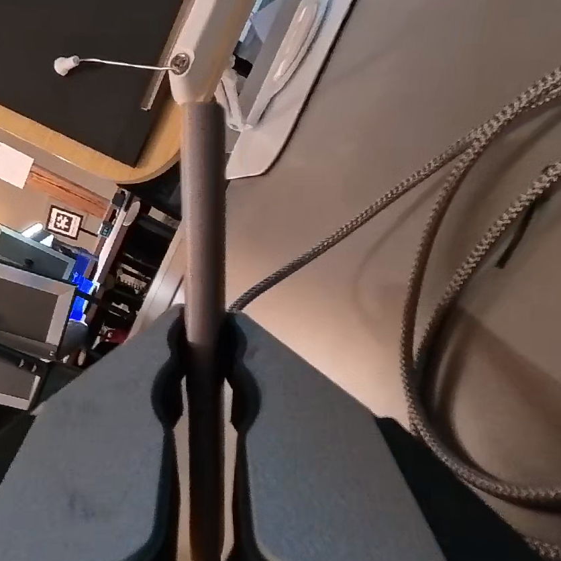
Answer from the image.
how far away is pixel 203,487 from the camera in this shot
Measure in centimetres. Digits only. 12.0
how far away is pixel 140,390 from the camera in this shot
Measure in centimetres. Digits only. 9.6
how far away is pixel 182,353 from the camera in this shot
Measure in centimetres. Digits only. 11.8
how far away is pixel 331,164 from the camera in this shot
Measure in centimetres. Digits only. 31.9
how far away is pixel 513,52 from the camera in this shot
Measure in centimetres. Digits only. 21.2
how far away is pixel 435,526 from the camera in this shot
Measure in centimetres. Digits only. 7.4
